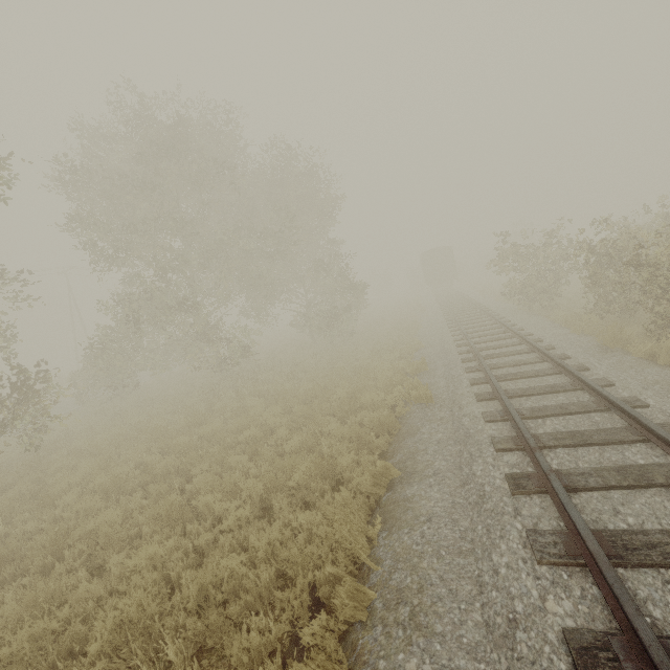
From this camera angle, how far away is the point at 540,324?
1334 cm

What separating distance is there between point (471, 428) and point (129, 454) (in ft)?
31.7

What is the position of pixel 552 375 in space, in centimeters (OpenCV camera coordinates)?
(495, 92, 763)

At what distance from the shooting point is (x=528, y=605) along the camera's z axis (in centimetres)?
289

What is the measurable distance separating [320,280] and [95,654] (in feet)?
59.2

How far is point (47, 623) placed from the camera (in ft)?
13.1

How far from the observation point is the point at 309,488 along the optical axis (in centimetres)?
623

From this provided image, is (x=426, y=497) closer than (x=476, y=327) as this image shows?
Yes

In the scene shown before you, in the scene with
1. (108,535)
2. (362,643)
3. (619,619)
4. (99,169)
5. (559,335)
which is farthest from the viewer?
(99,169)

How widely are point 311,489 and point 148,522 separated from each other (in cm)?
314

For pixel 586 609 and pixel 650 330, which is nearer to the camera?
pixel 586 609

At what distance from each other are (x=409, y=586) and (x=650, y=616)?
194 cm

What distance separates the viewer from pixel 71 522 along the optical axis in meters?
6.70

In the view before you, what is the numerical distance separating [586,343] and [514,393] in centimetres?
453

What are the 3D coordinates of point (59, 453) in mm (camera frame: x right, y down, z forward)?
(-9527, 4104, 11570)

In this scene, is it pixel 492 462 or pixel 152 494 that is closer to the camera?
pixel 492 462

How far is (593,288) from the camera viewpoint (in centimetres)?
1195

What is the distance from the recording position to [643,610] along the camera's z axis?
2.64 m

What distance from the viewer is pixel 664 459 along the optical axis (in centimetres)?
422

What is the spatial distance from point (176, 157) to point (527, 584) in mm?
17084

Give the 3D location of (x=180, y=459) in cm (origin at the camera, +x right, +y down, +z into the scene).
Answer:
(-377, 303, 817)

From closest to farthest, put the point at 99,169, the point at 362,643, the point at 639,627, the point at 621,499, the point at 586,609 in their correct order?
the point at 639,627, the point at 586,609, the point at 362,643, the point at 621,499, the point at 99,169
